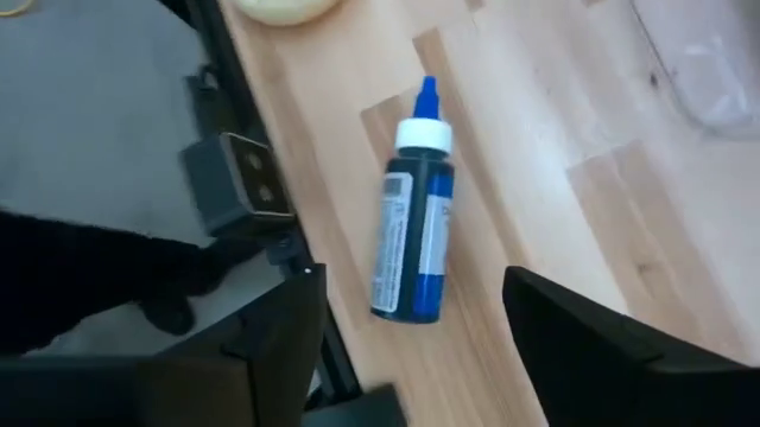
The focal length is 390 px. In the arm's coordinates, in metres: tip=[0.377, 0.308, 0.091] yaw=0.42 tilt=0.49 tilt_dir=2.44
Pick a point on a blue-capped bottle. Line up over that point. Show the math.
Blue-capped bottle: pixel (416, 239)
Going straight down, the gripper lands at: (440, 266)
Gap right in the image ≈ -0.011 m
Gap up in the image ≈ 0.013 m
Image right, in the arm's axes = (cos(yaw), sin(yaw)) = (cos(0.42), sin(0.42)) = (0.913, 0.408)
Image up, in the arm's axes = (-sin(yaw), cos(yaw)) = (-0.408, 0.913)
Move = gap right × image right + gap up × image up = -0.011 × (0.913, 0.408) + 0.013 × (-0.408, 0.913) = (-0.015, 0.007) m
New position = tip + move = (0.377, 0.308) + (-0.015, 0.007) = (0.362, 0.315) m
Distance to move = √((-0.015)² + 0.007²) = 0.017 m
Lined up before the move (within 0.02 m)? 0.017 < 0.02, so yes
